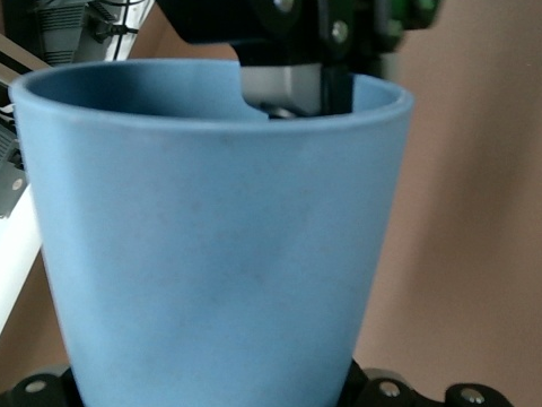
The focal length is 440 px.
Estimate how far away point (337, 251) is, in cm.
8.6
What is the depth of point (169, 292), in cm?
8.0
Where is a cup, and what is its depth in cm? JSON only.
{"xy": [215, 234], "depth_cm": 7.6}
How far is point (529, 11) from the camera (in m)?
0.47
